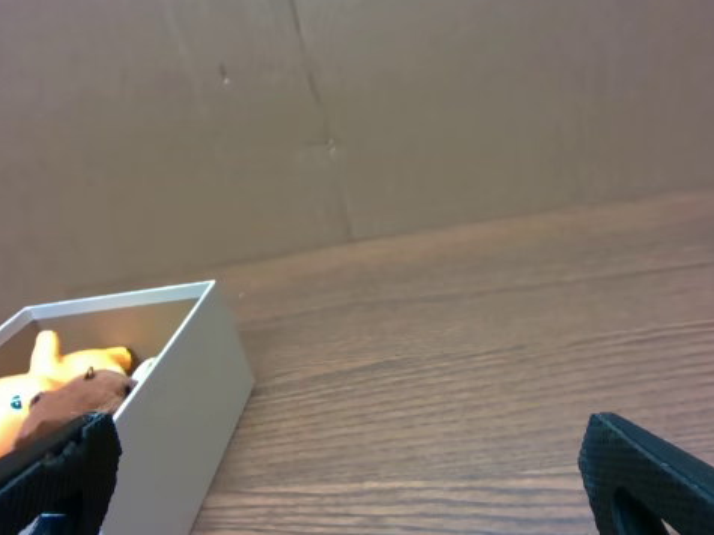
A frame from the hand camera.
The box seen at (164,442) is to the right of the end effector, true? True or false?
False.
How far ahead along the tool axis is the box from the TCP, in metres?
0.144 metres.
Report the box's offset above or below the gripper's aim line in the gripper's frame. In metres, please.
Down by 0.145 metres.
